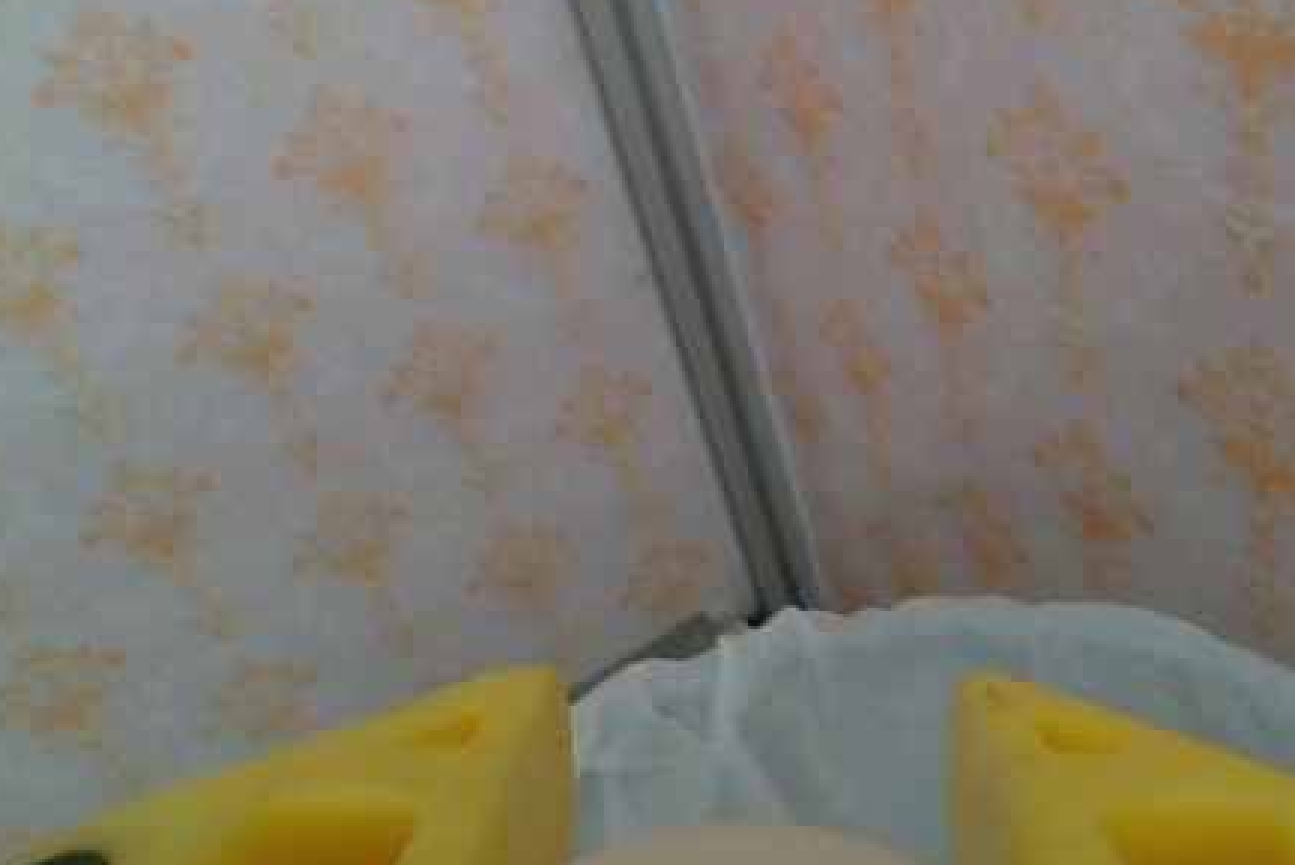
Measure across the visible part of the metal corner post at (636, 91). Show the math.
Physical size ~ 3.7 cm
Edge pixels: (603, 101), (678, 80)
Size in pixels = sqrt((678 - 603)**2 + (101 - 80)**2) = 78 px
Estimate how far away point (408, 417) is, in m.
0.579
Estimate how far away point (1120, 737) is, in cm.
7.9
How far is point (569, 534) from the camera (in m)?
0.648
